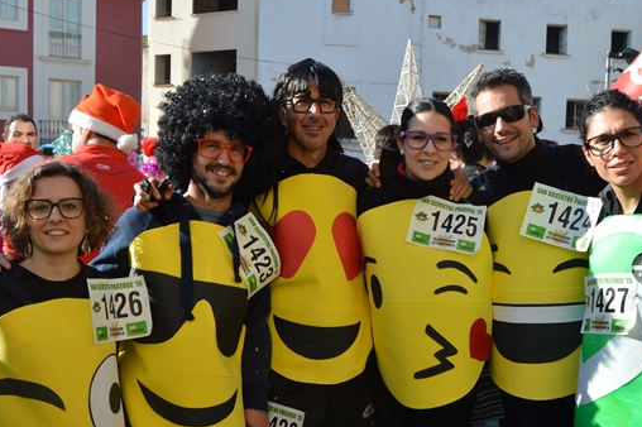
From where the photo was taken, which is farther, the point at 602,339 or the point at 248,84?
the point at 248,84

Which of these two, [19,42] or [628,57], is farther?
[19,42]

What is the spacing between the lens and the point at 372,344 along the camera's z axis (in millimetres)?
3087

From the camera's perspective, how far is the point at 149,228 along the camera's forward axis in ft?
8.75

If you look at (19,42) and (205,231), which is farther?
(19,42)

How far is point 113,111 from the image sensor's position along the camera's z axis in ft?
13.9

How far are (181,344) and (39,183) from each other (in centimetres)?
73

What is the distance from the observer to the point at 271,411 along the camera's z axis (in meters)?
2.95

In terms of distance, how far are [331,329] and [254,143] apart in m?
0.82

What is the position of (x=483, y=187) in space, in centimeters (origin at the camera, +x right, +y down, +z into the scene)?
(72, -12, 323)

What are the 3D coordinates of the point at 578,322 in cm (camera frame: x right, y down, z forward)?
(102, 43, 282)

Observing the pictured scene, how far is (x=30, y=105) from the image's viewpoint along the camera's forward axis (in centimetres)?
2745

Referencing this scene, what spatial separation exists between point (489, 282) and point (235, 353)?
105 centimetres

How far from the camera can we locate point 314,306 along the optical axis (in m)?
2.97

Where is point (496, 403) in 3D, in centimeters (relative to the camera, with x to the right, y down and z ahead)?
(81, 88, 330)

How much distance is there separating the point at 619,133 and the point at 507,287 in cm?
73

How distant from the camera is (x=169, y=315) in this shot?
8.49 ft

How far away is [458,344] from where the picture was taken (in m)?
2.85

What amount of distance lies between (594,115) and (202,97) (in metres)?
1.55

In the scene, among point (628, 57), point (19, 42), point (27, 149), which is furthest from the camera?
point (19, 42)

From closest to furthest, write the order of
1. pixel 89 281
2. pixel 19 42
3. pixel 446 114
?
1. pixel 89 281
2. pixel 446 114
3. pixel 19 42

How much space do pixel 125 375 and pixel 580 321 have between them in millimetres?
1745

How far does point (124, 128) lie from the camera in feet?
14.3
